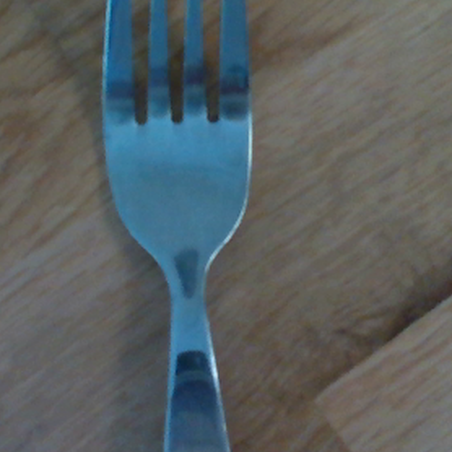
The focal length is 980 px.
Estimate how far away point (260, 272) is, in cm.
17.7
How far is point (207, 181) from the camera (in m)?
0.18
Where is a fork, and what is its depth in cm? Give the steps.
Pixel: (178, 171)
Opposite edges: (122, 220), (241, 220)
Apparent size = 241 - 122 = 119 px
Real size: about 2.1 cm
Distance from the camera = focal length * real size / apparent size = 980 * 2.1 / 119 = 17.3 cm
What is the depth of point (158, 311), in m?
0.18
